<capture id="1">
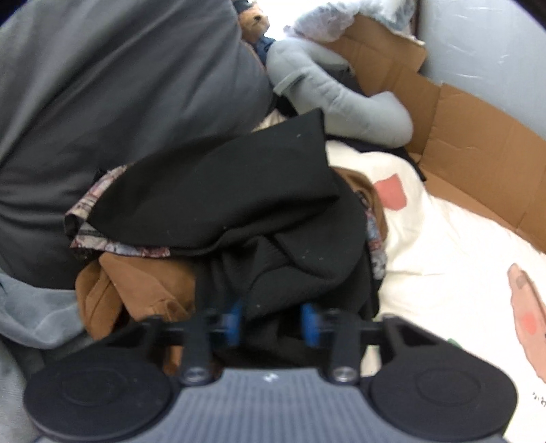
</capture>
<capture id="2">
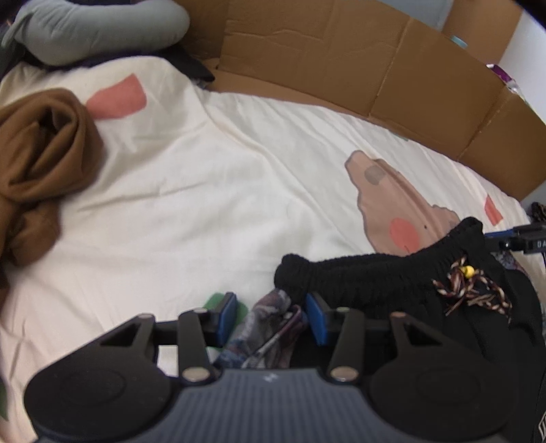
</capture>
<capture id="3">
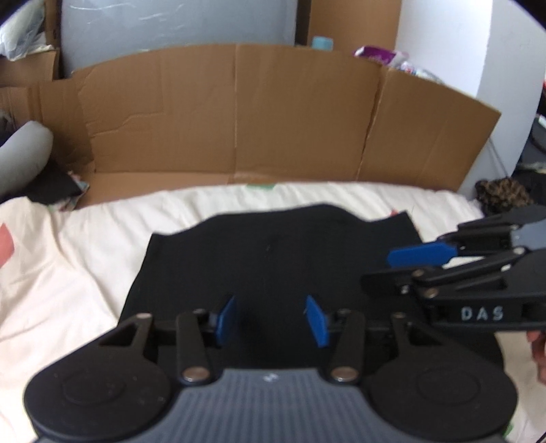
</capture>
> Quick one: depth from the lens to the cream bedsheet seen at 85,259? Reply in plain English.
The z-distance from the camera to the cream bedsheet seen at 85,259 is 229 millimeters.
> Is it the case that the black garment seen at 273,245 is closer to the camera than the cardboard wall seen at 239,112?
Yes
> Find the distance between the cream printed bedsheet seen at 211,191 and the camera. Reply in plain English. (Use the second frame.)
The range from the camera to the cream printed bedsheet seen at 211,191 is 197 millimeters.
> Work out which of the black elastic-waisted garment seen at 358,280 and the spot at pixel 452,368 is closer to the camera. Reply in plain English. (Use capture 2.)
Of the black elastic-waisted garment seen at 358,280 and the spot at pixel 452,368, the one in front from the camera's view is the spot at pixel 452,368.
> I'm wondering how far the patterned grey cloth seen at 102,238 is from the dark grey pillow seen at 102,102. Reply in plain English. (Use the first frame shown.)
A string stretched from the dark grey pillow seen at 102,102 to the patterned grey cloth seen at 102,238 would measure 155 millimeters.
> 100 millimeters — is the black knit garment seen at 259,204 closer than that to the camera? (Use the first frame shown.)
No
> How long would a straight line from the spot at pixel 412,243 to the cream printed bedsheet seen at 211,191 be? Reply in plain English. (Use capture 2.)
distance from the spot at pixel 412,243 to the cream printed bedsheet seen at 211,191 is roughly 193 millimeters
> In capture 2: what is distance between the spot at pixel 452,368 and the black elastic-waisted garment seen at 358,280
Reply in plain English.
The segment joining the spot at pixel 452,368 and the black elastic-waisted garment seen at 358,280 has a length of 107 millimeters.
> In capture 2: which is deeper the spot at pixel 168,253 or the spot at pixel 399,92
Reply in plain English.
Out of the spot at pixel 168,253 and the spot at pixel 399,92, the one further from the camera is the spot at pixel 399,92.
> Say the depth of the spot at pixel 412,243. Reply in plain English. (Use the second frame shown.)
The depth of the spot at pixel 412,243 is 216 millimeters.
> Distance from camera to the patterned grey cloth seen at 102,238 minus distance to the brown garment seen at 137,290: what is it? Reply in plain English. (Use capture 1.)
The distance from the camera to the patterned grey cloth seen at 102,238 minus the distance to the brown garment seen at 137,290 comes out to 34 millimeters.
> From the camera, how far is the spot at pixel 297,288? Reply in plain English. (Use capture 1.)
In camera coordinates, the spot at pixel 297,288 has a depth of 131 millimeters.
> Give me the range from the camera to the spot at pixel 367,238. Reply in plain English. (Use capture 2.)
The range from the camera to the spot at pixel 367,238 is 209 millimeters.
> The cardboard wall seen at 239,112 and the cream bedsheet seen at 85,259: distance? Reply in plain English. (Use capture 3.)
The estimated distance from the cream bedsheet seen at 85,259 to the cardboard wall seen at 239,112 is 293 millimeters.
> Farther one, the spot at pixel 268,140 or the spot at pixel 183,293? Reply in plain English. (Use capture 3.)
Of the spot at pixel 268,140 and the spot at pixel 183,293, the camera is farther from the spot at pixel 268,140.
